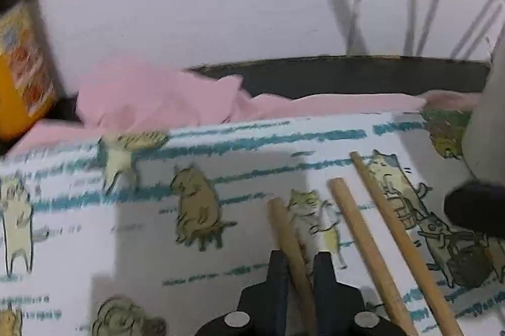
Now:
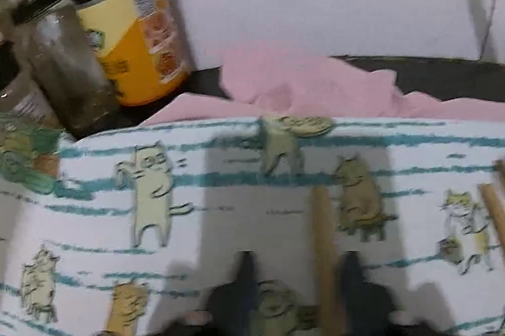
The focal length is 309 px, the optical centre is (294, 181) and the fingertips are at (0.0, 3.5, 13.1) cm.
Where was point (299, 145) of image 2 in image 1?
[136, 160]
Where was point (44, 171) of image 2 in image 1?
out of view
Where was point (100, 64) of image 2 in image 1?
out of view
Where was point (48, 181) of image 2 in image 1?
out of view
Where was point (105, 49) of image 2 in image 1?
out of view
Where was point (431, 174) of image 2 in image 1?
[274, 176]
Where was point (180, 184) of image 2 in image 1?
[37, 210]
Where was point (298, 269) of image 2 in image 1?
[141, 283]
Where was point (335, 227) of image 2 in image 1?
[174, 239]
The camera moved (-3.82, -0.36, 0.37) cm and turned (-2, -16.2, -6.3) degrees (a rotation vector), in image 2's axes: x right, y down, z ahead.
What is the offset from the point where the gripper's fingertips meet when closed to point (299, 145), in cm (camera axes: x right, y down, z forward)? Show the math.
Same point in image 1: (136, 160)
Lens distortion: too large to triangulate
Depth: about 15.4 cm
Right of the camera = (x - centre x) * depth / focal length = (299 - 294) * 15.4 / 309 = 0.2 cm
Down from the camera = (y - centre y) * depth / focal length = (145 - 181) * 15.4 / 309 = -1.8 cm
Offset = (right, down, depth) - fingertips = (0.2, -1.8, 15.4) - (0.0, 3.5, 13.1) = (0.2, -5.3, 2.3) cm
Would closing now pinch that exact spot? no
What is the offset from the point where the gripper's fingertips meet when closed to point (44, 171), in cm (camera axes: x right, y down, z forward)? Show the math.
Same point in image 1: out of view, so can't triangulate
Depth: about 14.3 cm
Right of the camera: about -15.4 cm
Down from the camera: about -0.6 cm
Offset = (right, down, depth) - fingertips = (-15.4, -0.6, 14.3) - (0.0, 3.5, 13.1) = (-15.4, -4.1, 1.2) cm
Would closing now pinch that exact spot? no
